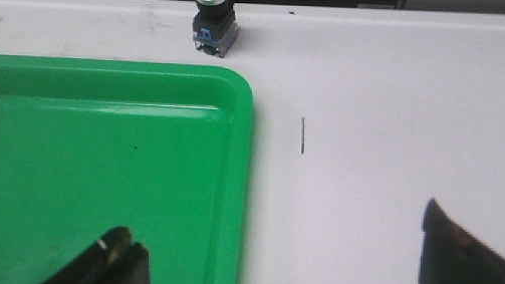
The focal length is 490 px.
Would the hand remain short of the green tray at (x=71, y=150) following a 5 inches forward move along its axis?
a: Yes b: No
a: Yes
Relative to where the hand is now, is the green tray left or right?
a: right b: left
b: left
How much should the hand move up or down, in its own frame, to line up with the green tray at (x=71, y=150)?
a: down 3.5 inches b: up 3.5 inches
a: down 3.5 inches
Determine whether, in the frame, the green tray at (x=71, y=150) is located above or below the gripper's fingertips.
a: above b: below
a: above
